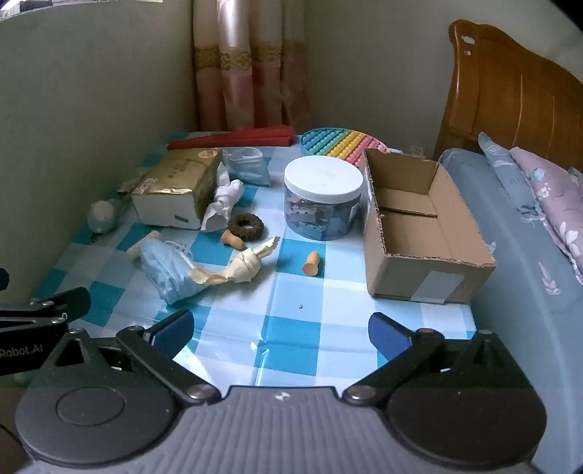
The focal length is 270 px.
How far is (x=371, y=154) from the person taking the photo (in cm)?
39.2

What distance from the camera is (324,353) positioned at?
0.24m

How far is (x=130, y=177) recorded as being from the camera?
471 millimetres

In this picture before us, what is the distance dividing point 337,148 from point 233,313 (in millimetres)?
414

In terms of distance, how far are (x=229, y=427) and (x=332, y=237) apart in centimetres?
31.4

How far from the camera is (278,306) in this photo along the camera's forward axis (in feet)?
0.90

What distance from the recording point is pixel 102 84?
32.5 cm

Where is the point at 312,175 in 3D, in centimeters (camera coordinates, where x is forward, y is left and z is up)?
(32.5, -3.7, 9.2)

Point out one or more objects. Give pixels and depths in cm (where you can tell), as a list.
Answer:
- brown scrunchie (247, 226): 36.1 cm
- gold tissue box (175, 190): 31.8 cm
- open cardboard box (419, 226): 36.9 cm
- white knotted cloth (224, 202): 35.5 cm
- bed (528, 237)
- cream knotted cloth (244, 268): 28.0 cm

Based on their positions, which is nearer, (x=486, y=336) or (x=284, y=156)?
(x=486, y=336)

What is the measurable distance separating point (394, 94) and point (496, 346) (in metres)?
1.29

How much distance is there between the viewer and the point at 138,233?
0.35 metres

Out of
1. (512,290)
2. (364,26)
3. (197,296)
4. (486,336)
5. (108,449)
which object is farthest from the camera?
(364,26)

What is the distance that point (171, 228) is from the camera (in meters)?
0.36

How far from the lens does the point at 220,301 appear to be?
0.908ft

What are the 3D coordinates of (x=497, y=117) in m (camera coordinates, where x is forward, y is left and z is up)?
(0.802, -0.946, 0.588)

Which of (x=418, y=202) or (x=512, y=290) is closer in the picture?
(x=418, y=202)

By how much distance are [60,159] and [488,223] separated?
1.03m
